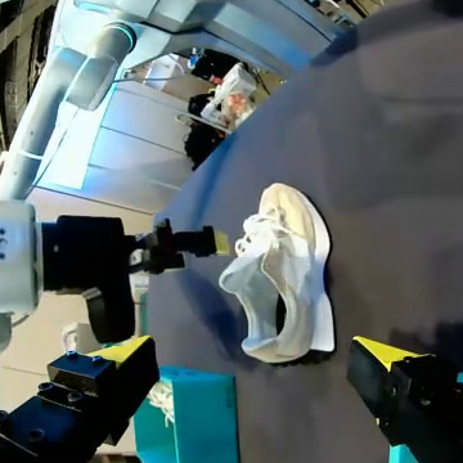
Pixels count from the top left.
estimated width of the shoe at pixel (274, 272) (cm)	14
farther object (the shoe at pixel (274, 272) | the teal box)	teal box
